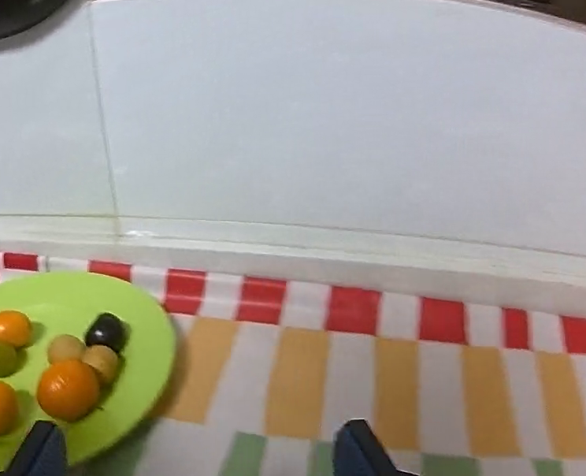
[request] Would you say the spot at pixel 469,188 or the green plate at 146,375 is farther from the camera?
[reply] the spot at pixel 469,188
[request] Camera-wise, the spot at pixel 136,362 or the spot at pixel 354,243, which is closer?
[reply] the spot at pixel 136,362
[request] Which one is closer up, the spot at pixel 496,433 or the spot at pixel 299,365?
[reply] the spot at pixel 496,433
